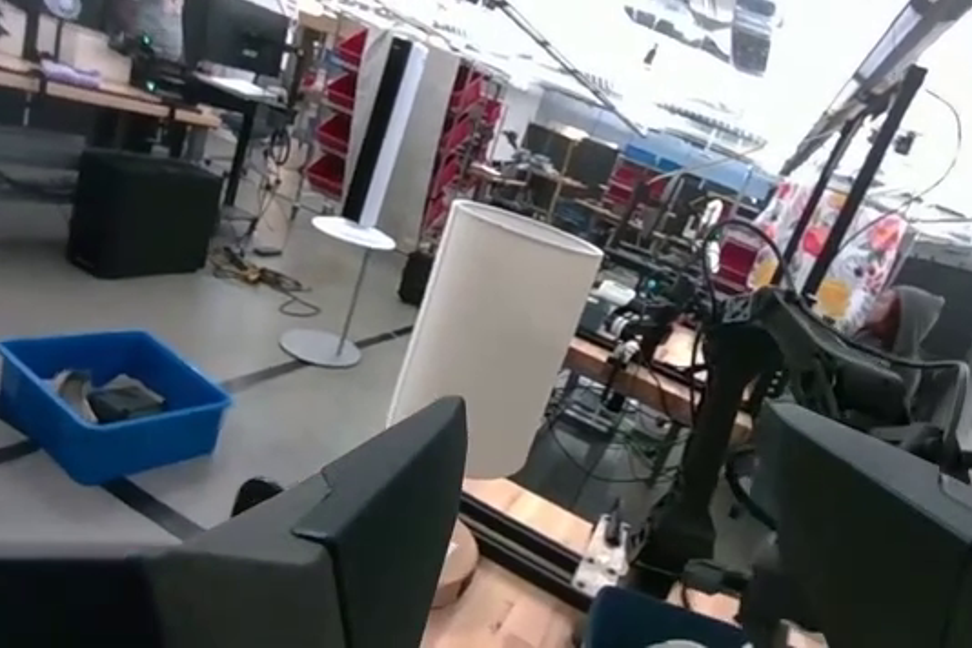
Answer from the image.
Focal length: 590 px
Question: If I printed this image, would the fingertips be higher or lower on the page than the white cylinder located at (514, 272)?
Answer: Lower.

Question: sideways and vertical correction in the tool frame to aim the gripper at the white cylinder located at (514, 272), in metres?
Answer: 0.056 meters left, then 0.078 meters down.

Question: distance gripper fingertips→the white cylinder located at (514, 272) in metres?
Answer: 0.420 meters.

